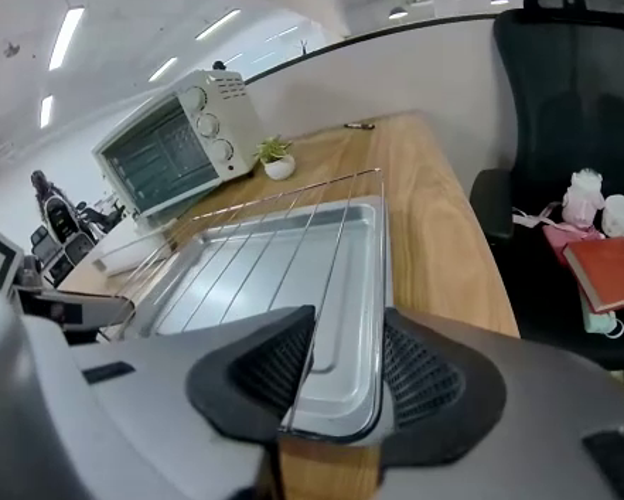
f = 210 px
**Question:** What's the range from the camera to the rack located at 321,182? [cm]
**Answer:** The distance between the lens and the rack located at 321,182 is 34.4 centimeters.

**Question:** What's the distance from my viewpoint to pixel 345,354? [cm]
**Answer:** From where the picture was taken, pixel 345,354 is about 14.7 centimeters away.

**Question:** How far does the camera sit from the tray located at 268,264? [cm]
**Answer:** The tray located at 268,264 sits 22.9 centimeters from the camera.

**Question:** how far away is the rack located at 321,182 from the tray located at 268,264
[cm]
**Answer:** A straight line from the tray located at 268,264 to the rack located at 321,182 would be 18.3 centimeters long.

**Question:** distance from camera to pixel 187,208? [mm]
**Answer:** The estimated depth of pixel 187,208 from the camera is 504 millimeters.

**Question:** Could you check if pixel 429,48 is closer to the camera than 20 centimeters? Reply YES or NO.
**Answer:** NO

